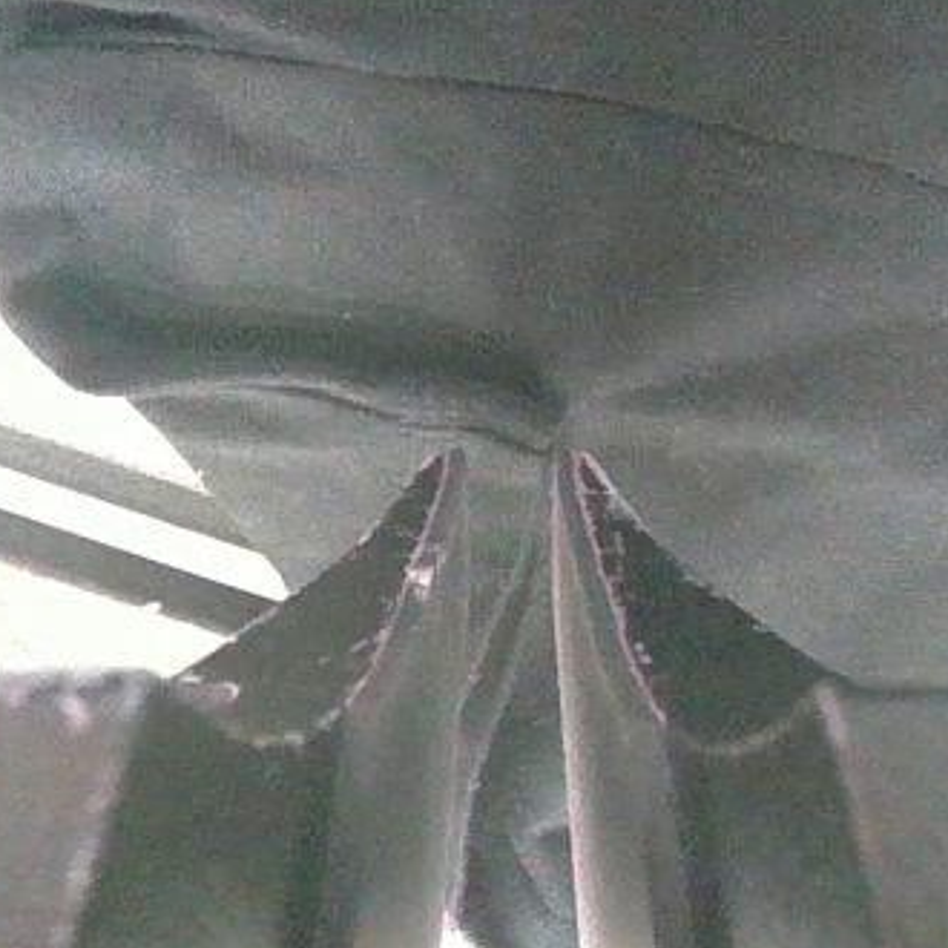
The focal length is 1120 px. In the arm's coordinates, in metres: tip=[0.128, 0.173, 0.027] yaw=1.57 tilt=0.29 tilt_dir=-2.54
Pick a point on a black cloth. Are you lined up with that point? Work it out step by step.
Black cloth: pixel (837, 87)
Spot straight below the gripper: (531, 381)
Offset right in the picture: about 0.036 m
Offset up in the picture: about 0.048 m
Picture right, in the arm's axes = (cos(yaw), sin(yaw)) = (cos(1.57), sin(1.57)) = (0.001, 1.000)
Picture up, in the arm's axes = (-sin(yaw), cos(yaw)) = (-1.000, 0.001)
Move = offset right * picture right + offset up * picture up = 0.036 * (0.001, 1.000) + 0.048 * (-1.000, 0.001) = (-0.048, 0.036) m
Target = tip + move = (0.128, 0.173) + (-0.048, 0.036) = (0.080, 0.209) m
Length of the move = sqrt((-0.048)^2 + 0.036^2) = 0.060 m
Lined up (within 0.02 m)? 0.060 >= 0.02, so no
